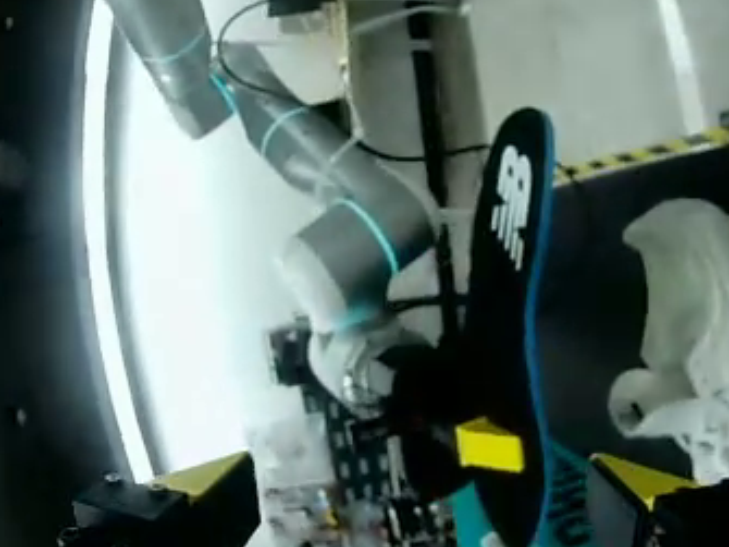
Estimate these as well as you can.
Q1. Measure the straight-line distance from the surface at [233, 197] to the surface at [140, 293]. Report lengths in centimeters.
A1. 96.8 cm

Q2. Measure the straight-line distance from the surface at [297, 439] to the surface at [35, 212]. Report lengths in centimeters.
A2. 241.9 cm

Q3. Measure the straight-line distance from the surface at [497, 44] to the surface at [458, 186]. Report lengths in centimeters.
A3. 105.9 cm

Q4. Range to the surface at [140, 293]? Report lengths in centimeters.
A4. 304.6 cm

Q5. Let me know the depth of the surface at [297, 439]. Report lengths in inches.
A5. 113.6 in

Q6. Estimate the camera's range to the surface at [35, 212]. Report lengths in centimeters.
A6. 260.4 cm

